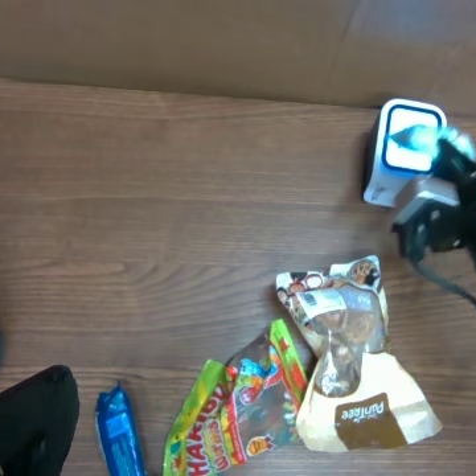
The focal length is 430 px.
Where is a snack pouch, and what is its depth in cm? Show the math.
Pixel: (236, 421)
Opposite edges: (170, 434), (303, 372)
Size in pixels = √((303 − 170)² + (434 − 372)²) = 147 px
True size ≈ 15.6 cm
Depth = focal length × true size / size in pixels = 430 × 15.6 / 147 = 45.6 cm
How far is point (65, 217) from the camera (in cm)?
53.2
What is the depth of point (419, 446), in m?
0.51
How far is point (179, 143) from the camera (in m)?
0.59
